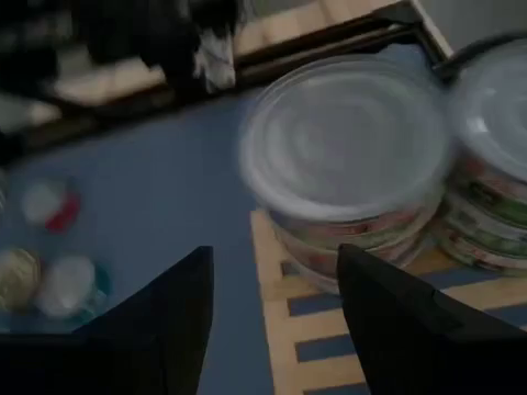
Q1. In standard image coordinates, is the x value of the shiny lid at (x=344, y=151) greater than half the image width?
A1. Yes

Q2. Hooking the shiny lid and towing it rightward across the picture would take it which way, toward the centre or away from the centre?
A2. Away from the centre

